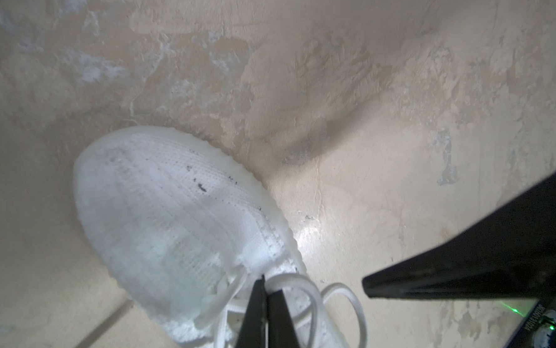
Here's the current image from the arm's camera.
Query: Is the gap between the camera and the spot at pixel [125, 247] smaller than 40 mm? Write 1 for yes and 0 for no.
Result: 0
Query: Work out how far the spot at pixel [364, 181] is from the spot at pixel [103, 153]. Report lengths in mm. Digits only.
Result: 181
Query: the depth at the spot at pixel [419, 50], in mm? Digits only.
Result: 200
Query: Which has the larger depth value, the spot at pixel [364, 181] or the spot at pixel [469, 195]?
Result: spot at pixel [469, 195]
